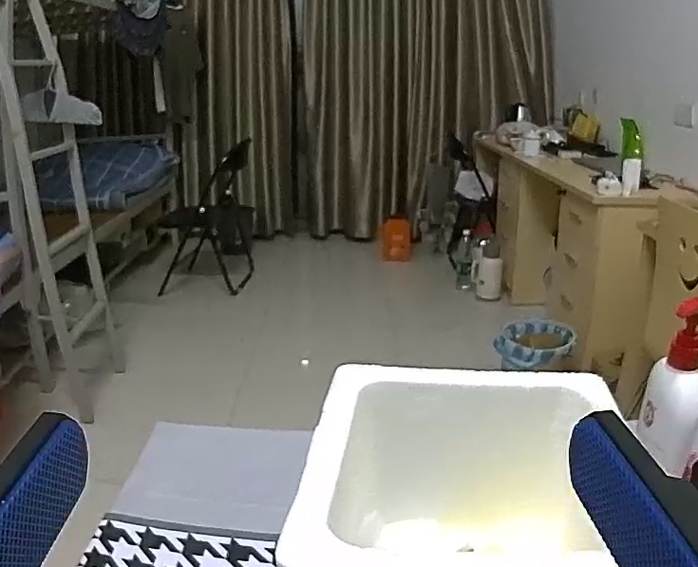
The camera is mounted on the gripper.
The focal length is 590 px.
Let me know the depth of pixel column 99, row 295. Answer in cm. 208.3 cm from the camera.
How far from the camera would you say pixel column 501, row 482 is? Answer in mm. About 378 mm.
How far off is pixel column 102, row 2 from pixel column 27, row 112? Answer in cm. About 91.2 cm, straight-line.
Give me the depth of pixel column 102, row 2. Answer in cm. About 233.3 cm.
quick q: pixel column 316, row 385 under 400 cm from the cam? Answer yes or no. yes
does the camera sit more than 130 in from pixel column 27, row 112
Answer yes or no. no
